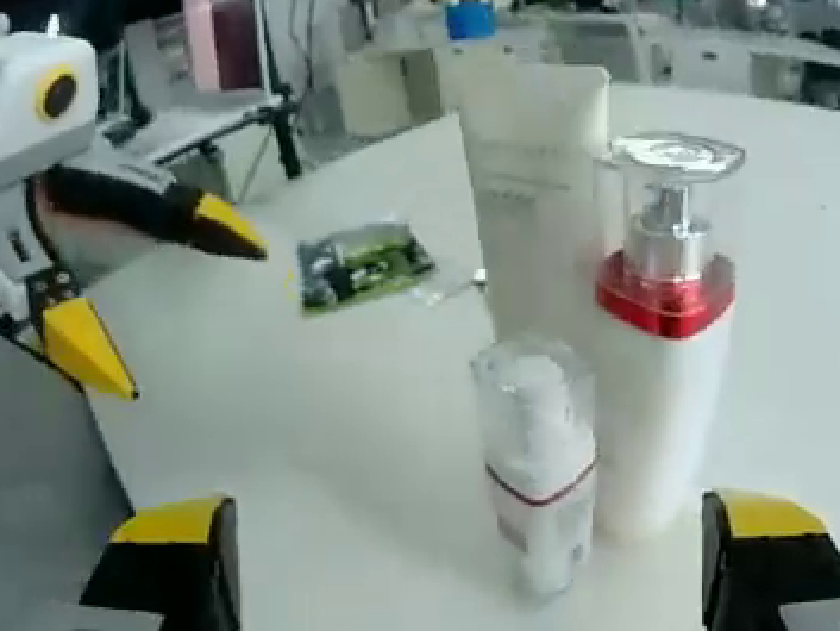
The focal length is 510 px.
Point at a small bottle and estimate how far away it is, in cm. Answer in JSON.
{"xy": [534, 384], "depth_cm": 12.7}
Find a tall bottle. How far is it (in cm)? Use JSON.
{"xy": [665, 279], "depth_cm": 13.4}
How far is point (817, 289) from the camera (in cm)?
32.8
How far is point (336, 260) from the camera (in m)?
0.47
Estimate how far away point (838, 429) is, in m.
0.22
